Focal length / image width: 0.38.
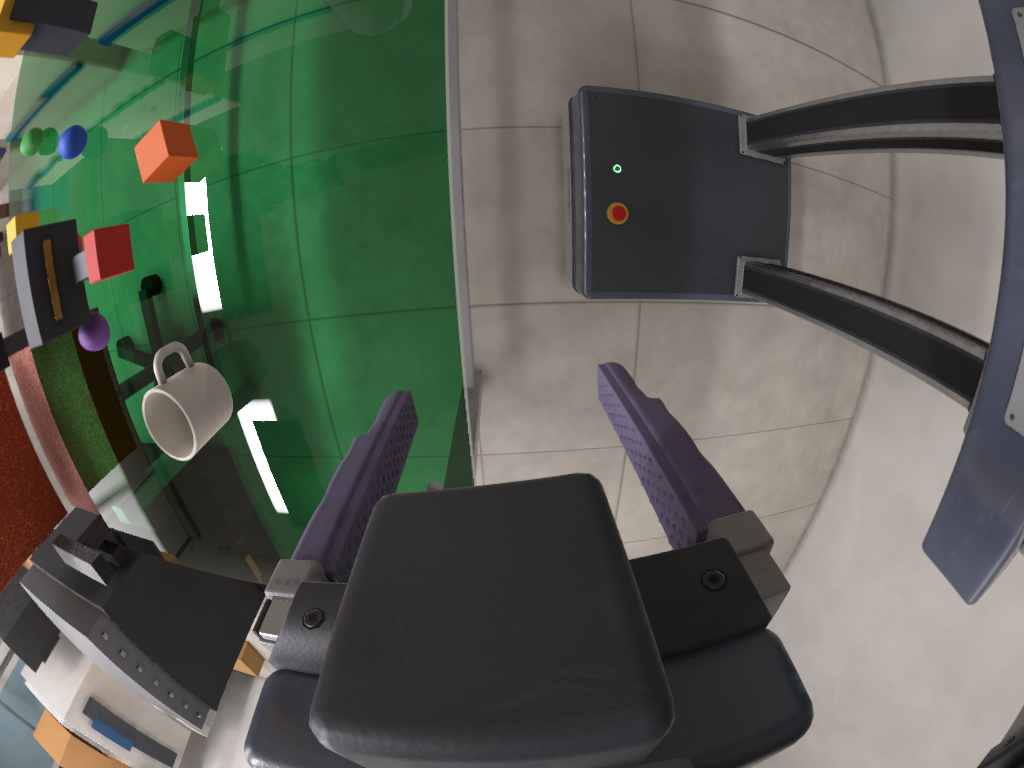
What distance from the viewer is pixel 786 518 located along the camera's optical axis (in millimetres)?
1534

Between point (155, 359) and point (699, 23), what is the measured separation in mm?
1493

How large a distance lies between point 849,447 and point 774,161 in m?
1.44

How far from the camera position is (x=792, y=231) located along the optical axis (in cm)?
99.1

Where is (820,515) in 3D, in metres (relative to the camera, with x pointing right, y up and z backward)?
(1.615, -0.688, -1.502)

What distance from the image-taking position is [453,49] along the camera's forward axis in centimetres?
65.0

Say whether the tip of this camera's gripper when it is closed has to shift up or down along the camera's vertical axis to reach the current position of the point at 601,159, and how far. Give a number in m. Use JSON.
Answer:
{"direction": "up", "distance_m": 0.469}

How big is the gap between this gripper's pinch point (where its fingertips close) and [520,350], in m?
0.97

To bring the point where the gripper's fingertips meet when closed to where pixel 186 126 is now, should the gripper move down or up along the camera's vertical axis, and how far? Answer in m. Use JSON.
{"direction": "up", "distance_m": 0.283}

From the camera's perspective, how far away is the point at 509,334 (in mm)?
1117

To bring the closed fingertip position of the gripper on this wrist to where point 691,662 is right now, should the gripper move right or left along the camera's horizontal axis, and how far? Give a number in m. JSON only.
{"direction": "right", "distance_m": 0.027}

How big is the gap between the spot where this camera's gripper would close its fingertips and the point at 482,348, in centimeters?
97.2

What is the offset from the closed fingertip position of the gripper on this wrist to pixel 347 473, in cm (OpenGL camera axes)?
(-4.8, -2.3, 5.9)

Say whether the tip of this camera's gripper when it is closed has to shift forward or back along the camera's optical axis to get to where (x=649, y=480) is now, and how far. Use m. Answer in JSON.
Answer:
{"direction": "back", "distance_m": 0.062}

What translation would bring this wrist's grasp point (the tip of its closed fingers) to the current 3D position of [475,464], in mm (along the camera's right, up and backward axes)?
(-71, -158, -600)

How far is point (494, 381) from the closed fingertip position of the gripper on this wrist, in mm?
1008

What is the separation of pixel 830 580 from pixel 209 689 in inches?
111.04

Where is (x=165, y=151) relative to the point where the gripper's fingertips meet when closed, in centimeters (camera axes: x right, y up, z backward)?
(-33.8, 23.3, -5.4)

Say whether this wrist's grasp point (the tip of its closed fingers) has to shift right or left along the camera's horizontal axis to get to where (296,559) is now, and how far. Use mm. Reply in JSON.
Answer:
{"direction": "left", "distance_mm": 50}

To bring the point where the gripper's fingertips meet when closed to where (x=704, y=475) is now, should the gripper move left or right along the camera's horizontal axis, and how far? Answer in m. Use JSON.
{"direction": "right", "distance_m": 0.052}
